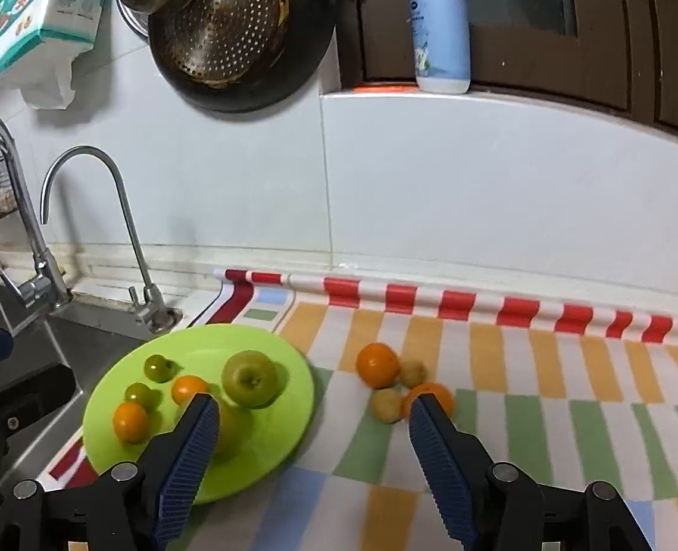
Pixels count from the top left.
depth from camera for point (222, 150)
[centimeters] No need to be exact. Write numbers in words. Forty-two centimetres.
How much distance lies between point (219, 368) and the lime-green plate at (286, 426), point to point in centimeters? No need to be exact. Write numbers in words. Eleven centimetres.
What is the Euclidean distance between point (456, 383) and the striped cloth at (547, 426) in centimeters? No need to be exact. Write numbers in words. Ten centimetres.
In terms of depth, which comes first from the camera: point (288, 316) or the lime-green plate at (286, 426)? The lime-green plate at (286, 426).
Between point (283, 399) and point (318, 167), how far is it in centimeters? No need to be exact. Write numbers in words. Twenty-five centimetres.
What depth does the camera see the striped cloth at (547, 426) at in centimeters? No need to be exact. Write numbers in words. Twenty-seven centimetres.
